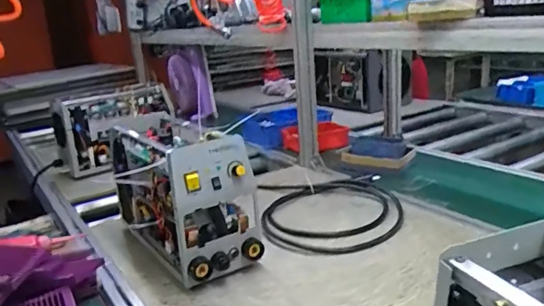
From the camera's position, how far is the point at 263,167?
158.9 centimetres

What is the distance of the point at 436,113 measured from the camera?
204.0cm

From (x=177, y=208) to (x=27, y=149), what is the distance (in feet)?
4.59

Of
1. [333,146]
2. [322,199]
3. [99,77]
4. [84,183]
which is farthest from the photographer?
[99,77]

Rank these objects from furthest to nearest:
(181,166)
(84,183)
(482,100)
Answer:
(482,100)
(84,183)
(181,166)

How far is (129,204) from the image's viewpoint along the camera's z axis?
3.277 feet

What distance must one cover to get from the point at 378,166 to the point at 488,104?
38.98 inches

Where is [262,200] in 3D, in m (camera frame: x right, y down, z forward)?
(-0.022, 0.113, 1.125)

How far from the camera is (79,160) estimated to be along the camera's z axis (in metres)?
1.45

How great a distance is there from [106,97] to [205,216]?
2.569 ft

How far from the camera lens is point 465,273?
0.38 meters

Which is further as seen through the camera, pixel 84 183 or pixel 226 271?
pixel 84 183

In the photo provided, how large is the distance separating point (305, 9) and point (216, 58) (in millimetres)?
1285

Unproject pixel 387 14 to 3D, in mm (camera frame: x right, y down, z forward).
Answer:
(260, -313, 1075)

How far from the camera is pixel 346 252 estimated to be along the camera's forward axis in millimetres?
895

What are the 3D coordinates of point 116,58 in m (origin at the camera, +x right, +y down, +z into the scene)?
(-0.791, -0.478, 2.427)

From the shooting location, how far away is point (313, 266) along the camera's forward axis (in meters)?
0.85

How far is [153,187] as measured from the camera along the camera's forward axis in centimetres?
84.5

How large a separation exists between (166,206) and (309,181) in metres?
0.46

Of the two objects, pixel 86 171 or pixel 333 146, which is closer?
pixel 86 171

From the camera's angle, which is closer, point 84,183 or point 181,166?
point 181,166

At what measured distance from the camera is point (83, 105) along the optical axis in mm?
1358

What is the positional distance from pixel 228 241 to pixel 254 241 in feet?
0.15
